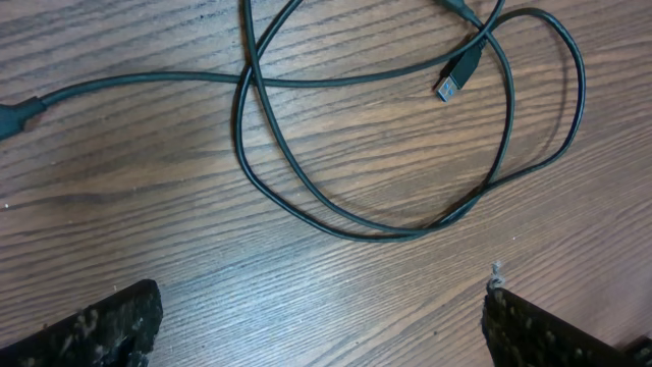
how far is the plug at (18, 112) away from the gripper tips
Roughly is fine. 164 mm.
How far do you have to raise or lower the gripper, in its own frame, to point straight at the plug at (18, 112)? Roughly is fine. Up 36 mm.
